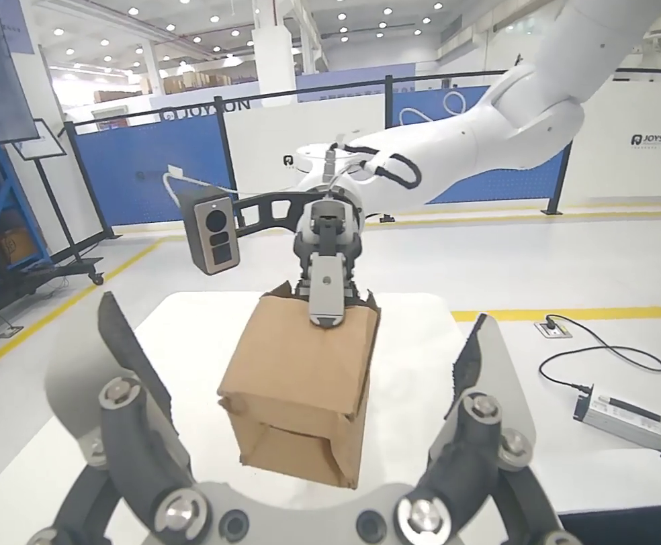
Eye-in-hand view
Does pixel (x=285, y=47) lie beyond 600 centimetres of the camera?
No.

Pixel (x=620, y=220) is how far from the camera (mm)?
2734 millimetres from the camera.

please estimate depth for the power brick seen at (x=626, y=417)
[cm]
97.8 centimetres.

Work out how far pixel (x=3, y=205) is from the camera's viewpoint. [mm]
I'd say 2176 millimetres.

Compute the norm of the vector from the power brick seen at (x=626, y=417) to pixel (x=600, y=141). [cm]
Somewhere around 280.0 centimetres.

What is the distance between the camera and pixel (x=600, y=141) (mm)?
Approximately 2848 millimetres.

